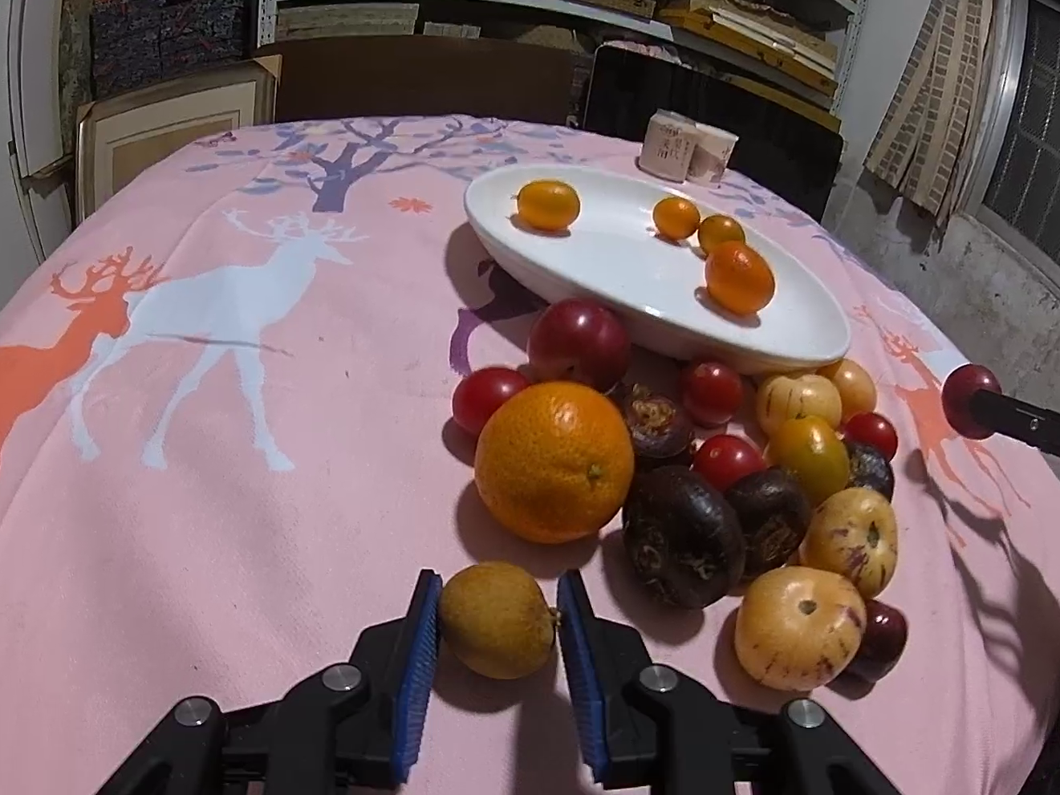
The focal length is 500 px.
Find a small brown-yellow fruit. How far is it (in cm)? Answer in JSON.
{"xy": [493, 614], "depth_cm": 10.3}
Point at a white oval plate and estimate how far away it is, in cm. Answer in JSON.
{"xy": [614, 259], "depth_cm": 28.8}
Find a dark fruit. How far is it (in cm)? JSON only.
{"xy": [685, 542], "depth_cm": 12.4}
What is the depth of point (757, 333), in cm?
26.0
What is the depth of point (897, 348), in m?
0.328
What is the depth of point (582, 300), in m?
0.190
